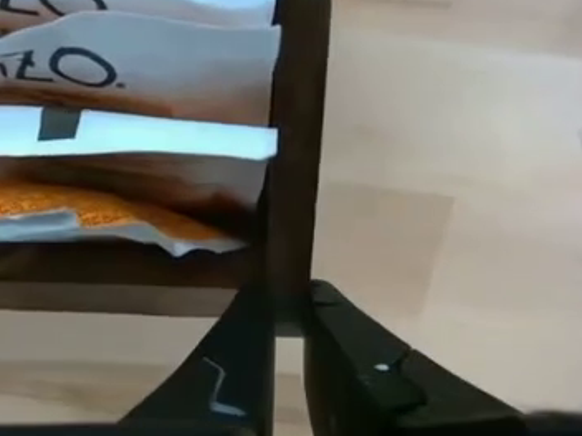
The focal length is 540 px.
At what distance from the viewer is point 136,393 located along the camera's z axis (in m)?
0.192

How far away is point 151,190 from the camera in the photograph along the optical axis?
0.108m

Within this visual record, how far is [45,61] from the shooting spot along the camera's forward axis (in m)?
0.089

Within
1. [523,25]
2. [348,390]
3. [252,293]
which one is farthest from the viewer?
[523,25]

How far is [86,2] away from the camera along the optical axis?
0.273 ft

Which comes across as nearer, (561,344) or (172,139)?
(172,139)

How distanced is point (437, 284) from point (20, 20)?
0.147 m

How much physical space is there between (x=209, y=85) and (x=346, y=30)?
6.9cm

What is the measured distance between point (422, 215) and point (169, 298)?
9.1 centimetres

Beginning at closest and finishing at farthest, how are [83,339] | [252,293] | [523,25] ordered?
1. [252,293]
2. [523,25]
3. [83,339]

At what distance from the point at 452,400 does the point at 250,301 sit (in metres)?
0.041

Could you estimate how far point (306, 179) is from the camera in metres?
0.098

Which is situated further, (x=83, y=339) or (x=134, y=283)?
(x=83, y=339)

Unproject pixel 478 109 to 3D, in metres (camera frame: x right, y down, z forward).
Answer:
(0.054, -0.031, 0.160)

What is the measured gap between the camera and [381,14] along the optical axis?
0.147 metres

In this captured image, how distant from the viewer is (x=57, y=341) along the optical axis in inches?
7.15

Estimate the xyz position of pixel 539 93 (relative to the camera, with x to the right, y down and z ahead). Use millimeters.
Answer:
(71, -36, 159)

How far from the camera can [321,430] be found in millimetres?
86

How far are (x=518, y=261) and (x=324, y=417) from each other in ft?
0.409

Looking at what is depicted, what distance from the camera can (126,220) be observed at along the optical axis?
0.100m

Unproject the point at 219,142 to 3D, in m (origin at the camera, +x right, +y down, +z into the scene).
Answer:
(-0.012, -0.013, 0.089)

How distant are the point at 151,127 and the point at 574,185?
141 mm

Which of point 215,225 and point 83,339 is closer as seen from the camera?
point 215,225
